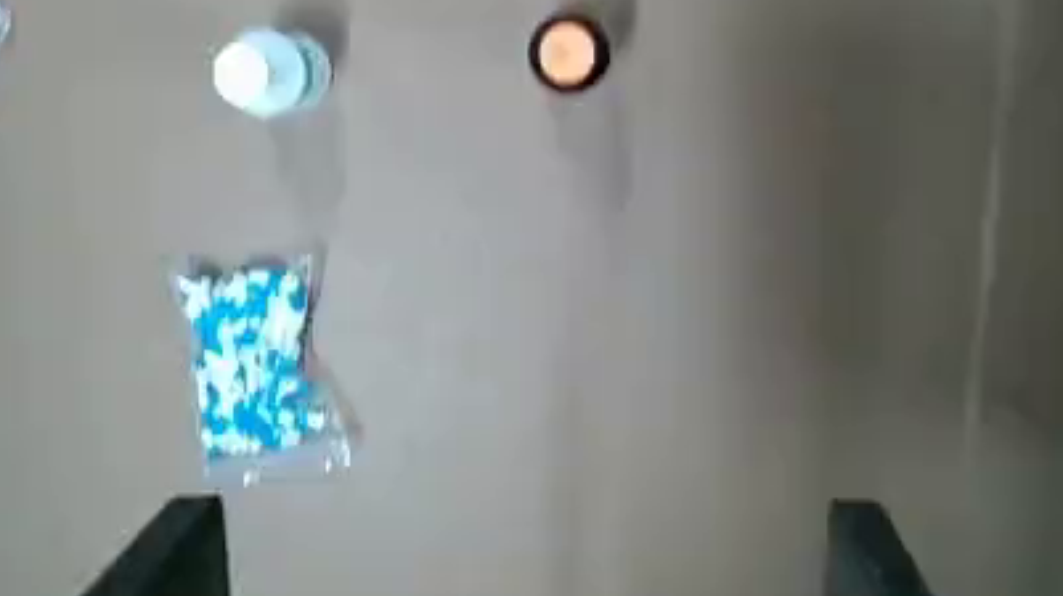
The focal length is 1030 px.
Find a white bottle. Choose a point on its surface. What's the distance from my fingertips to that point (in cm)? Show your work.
Where the fingertips would meet: at (533, 517), depth ~ 15.6 cm
White bottle: at (271, 75), depth ~ 54.1 cm
Forward = object depth - fingertip depth = 54.1 - 15.6 = 38.5 cm
Right of the fingertips ~ -15.8 cm
Down from the fingertips ~ -10.8 cm
Straight-line distance = sqrt(forward**2 + right**2 + down**2) = sqrt(38.5**2 + (-15.8)**2 + (-10.8)**2) = 43.0 cm
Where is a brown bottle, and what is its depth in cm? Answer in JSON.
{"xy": [565, 51], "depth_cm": 53.1}
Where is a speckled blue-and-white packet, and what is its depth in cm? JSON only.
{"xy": [255, 364], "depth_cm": 64.1}
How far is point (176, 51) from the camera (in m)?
0.63
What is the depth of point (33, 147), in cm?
63.7
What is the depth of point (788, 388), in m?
0.65
